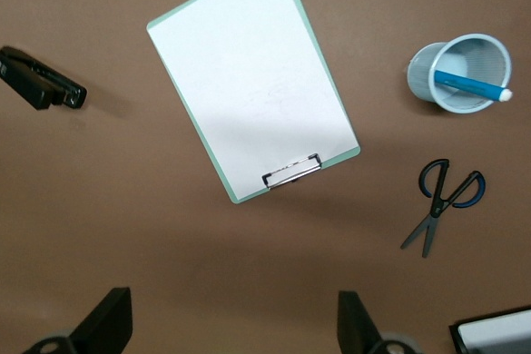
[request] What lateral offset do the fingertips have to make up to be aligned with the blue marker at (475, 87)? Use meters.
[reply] Probably 0.263 m to the right.
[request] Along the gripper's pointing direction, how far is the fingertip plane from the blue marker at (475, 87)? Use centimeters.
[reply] Something like 25.7 cm.
